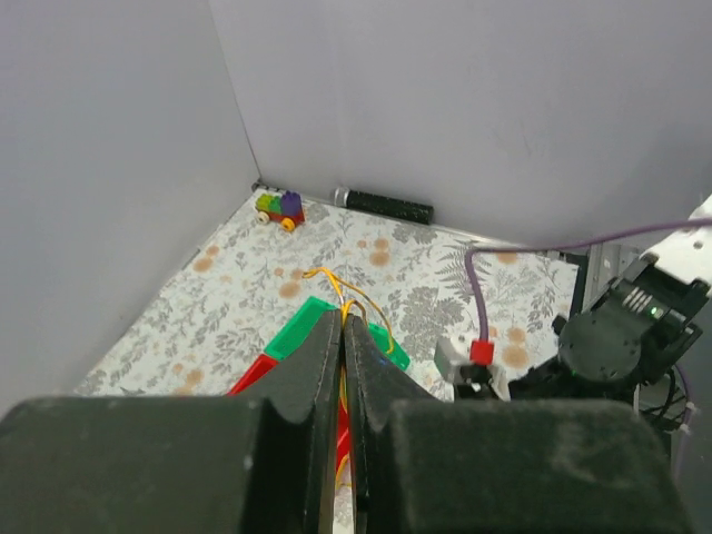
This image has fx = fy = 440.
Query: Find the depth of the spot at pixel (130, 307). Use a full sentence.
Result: The spot at pixel (130, 307) is at a depth of 80.6cm.
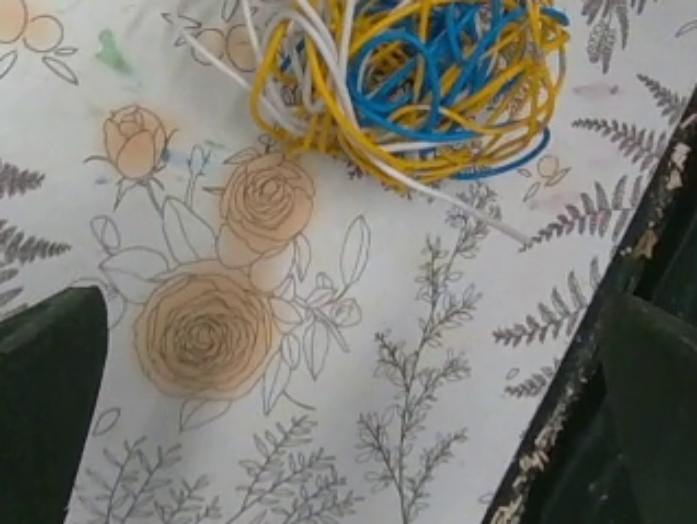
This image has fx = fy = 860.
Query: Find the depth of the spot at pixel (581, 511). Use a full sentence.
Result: The spot at pixel (581, 511) is at a depth of 31.0cm.
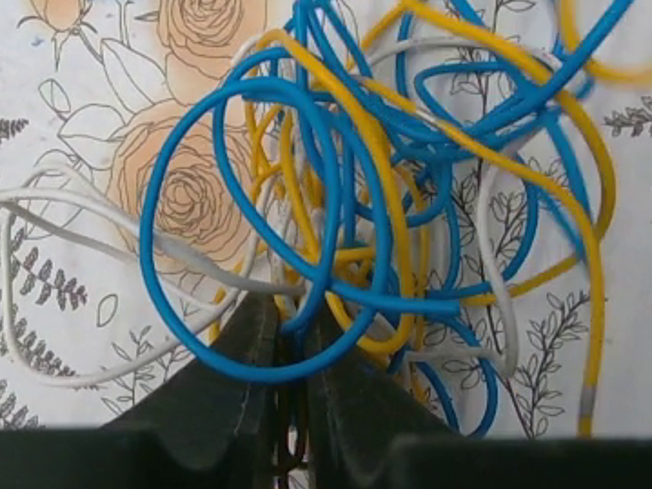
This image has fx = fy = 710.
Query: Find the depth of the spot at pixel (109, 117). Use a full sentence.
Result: The spot at pixel (109, 117) is at a depth of 16.5cm.
